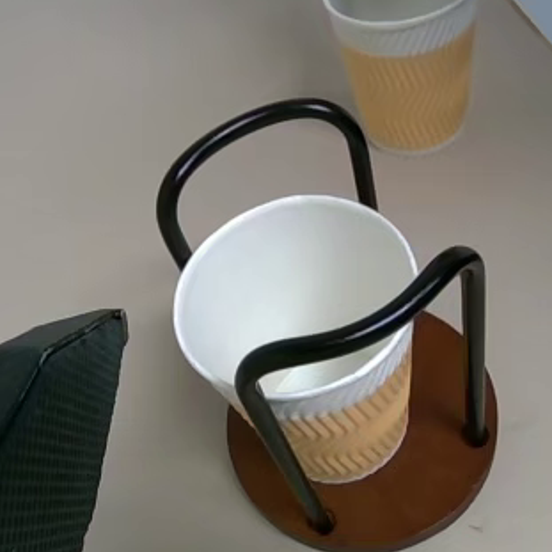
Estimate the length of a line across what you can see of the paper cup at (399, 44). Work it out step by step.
Real size ≈ 6.0 cm
Edge pixels: (341, 44), (473, 44)
Apparent size = 473 − 341 = 132 px
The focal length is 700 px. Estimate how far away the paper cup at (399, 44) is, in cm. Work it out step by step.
Distance = focal length × real size ÷ apparent size = 700 × 6.0 ÷ 132 = 31.8 cm
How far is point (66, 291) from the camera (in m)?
0.35
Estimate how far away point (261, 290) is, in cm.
23.8
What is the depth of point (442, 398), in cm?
27.0
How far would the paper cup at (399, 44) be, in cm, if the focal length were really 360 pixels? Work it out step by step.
Distance = focal length × real size ÷ apparent size = 360 × 6.0 ÷ 132 = 16.4 cm
